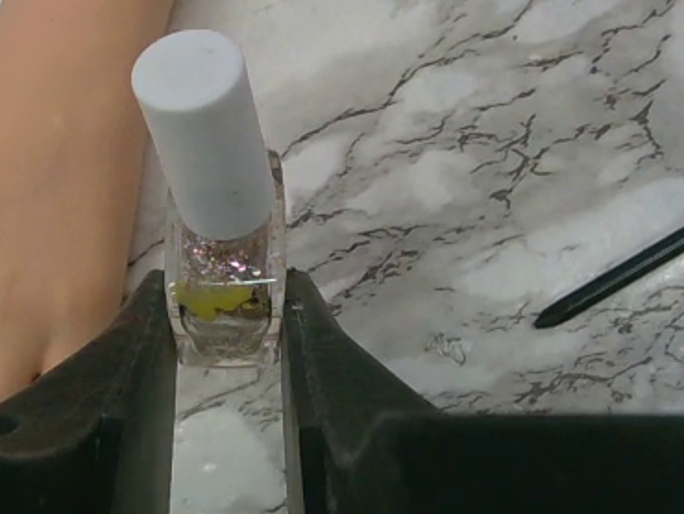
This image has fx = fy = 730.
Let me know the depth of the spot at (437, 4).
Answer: Around 21.0 cm
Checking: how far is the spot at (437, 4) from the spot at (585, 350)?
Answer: Around 10.4 cm
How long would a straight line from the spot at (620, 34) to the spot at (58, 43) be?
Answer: Around 15.2 cm
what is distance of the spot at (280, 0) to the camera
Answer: Around 21.7 cm
